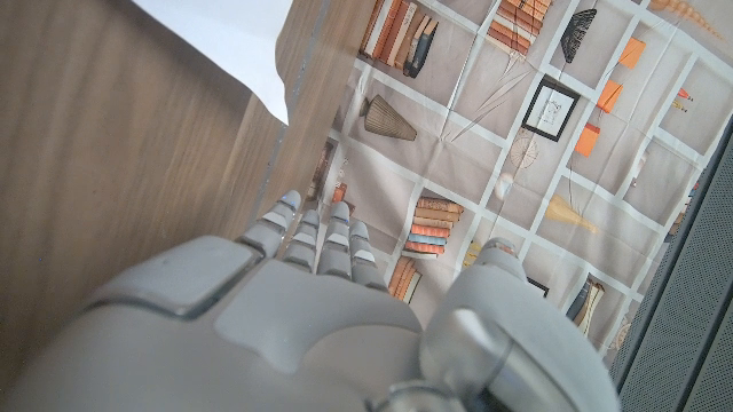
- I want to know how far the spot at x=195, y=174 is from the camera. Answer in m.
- 0.168 metres
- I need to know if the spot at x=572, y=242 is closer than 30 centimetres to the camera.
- no
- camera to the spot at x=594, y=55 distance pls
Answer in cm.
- 56.8 centimetres
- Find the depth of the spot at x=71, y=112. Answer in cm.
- 9.1 centimetres
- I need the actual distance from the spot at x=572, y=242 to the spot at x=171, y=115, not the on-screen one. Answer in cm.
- 77.2 centimetres
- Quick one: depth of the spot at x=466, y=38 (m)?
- 0.554 metres
